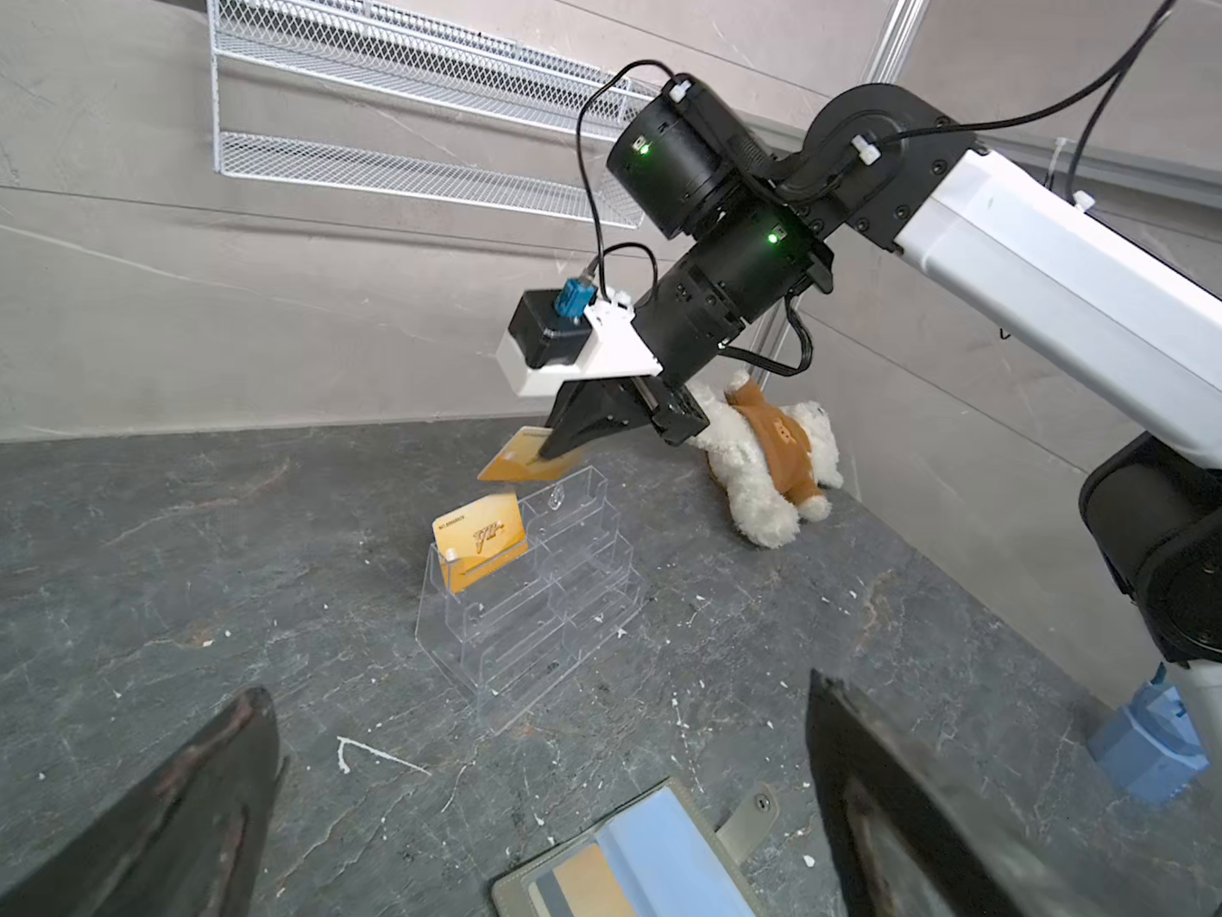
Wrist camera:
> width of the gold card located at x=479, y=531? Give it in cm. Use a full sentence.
The gold card located at x=479, y=531 is approximately 7.7 cm in width.
